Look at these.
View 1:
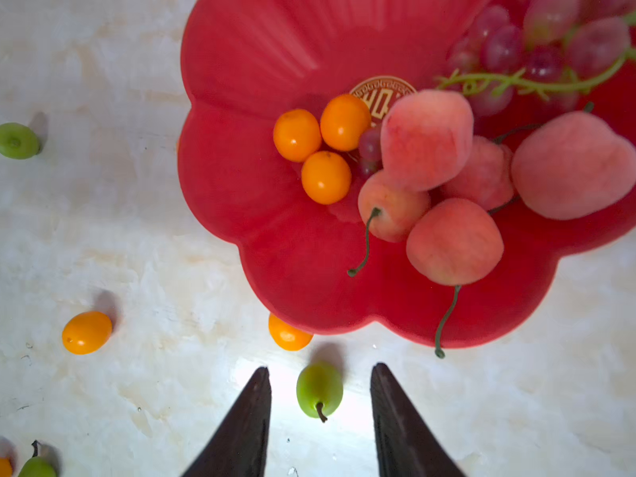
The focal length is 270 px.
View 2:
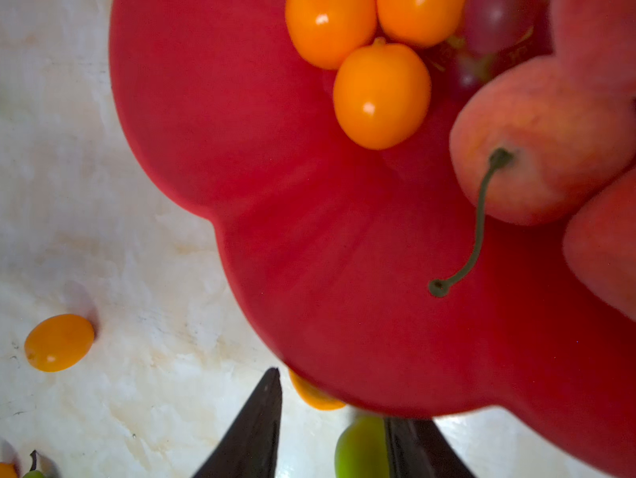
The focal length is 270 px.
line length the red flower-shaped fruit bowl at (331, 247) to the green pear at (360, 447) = 3.1 in
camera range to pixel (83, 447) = 8.7 in
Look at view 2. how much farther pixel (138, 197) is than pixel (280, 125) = 2.4 in
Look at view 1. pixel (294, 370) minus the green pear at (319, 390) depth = 1.3 in
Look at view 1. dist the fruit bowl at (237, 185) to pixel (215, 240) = 2.5 in
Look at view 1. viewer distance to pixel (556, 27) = 4.2 in
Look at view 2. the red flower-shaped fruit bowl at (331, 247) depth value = 3.7 in
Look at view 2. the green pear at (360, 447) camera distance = 4.4 in
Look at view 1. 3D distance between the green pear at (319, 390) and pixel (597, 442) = 6.5 in
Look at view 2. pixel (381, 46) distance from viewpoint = 3.2 in
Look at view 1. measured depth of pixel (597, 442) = 6.3 in
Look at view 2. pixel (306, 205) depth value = 3.8 in
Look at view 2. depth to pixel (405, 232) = 3.8 in
